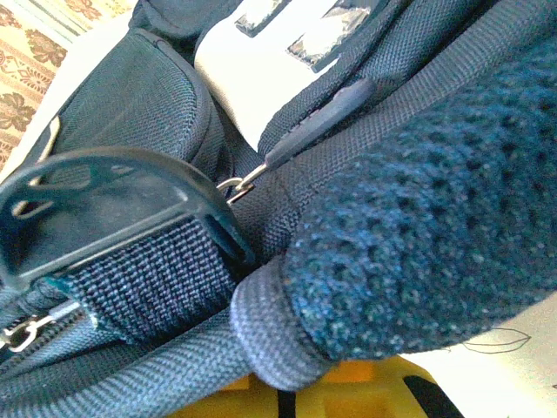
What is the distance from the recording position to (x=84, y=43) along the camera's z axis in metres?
0.544

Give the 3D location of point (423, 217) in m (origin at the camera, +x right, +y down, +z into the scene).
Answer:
(0.024, 0.001, 0.056)

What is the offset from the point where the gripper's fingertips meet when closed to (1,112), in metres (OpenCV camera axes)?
(-0.481, -0.200, 0.482)

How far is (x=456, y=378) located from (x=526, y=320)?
0.031 metres

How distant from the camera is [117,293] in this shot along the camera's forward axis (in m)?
0.073

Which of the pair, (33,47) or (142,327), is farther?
(33,47)

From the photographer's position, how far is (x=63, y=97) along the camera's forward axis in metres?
0.500

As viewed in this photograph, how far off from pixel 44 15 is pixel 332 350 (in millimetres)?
764

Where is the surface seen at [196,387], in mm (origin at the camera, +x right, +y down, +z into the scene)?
(-14, 30, 57)

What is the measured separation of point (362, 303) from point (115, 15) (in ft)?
2.196

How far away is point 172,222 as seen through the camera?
7.1 cm

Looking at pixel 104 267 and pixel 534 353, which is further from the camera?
pixel 534 353

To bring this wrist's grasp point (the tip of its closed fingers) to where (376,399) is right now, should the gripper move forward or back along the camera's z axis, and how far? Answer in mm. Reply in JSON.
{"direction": "back", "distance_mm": 35}

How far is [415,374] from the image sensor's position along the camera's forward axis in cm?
6.3

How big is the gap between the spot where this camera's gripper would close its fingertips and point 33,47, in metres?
0.748

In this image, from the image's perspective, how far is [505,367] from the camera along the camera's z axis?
4.45 inches

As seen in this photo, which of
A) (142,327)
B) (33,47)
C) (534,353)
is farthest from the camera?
(33,47)

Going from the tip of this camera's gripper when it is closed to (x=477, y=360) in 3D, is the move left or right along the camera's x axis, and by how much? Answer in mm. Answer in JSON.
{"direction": "right", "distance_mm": 68}

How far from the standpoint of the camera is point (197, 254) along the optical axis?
2.92 inches

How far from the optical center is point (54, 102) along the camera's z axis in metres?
0.522

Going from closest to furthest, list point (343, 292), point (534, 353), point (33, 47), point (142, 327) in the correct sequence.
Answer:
point (343, 292) → point (142, 327) → point (534, 353) → point (33, 47)

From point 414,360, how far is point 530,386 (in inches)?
1.40

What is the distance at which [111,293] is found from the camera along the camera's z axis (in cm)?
7.2

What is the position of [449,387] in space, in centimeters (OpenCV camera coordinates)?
(6.0, 6.4, 11.9)

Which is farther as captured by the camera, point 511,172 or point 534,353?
point 534,353

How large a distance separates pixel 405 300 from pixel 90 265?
63 mm

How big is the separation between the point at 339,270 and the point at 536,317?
99mm
